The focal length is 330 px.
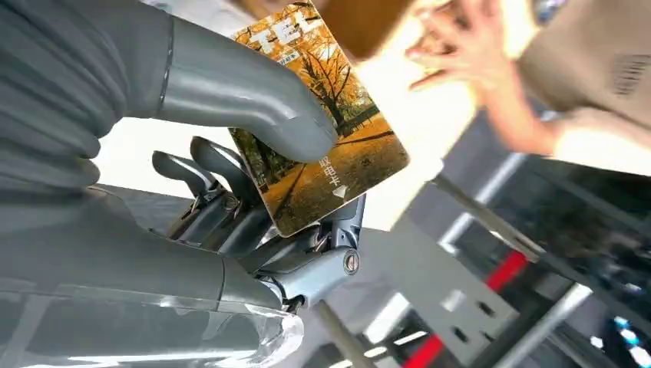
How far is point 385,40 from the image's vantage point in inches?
6.84

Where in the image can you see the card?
(356, 161)
